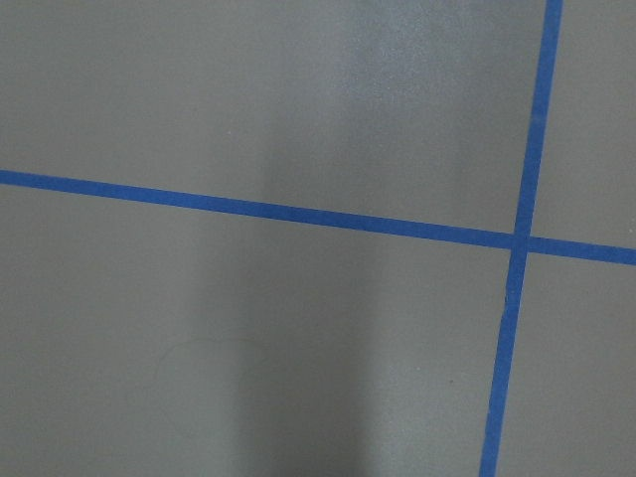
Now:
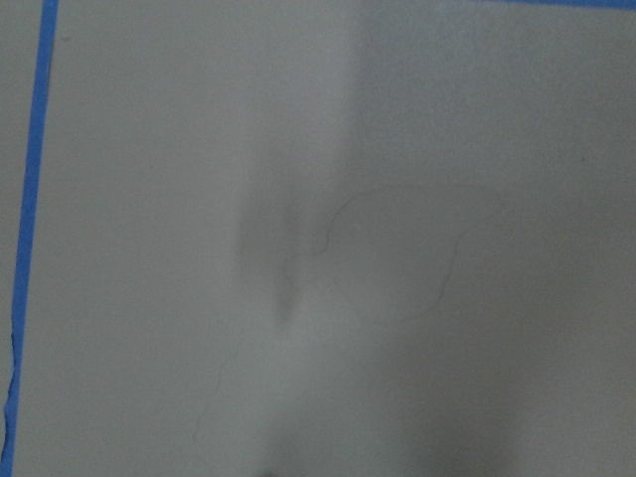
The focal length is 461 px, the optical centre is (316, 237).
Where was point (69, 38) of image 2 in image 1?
out of view
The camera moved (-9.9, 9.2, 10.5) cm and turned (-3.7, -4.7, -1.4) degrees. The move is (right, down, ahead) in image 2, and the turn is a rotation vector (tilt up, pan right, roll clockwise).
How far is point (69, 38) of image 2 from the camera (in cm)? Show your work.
In image 1: out of view, so can't triangulate
Estimated depth ≈ 25.8 cm
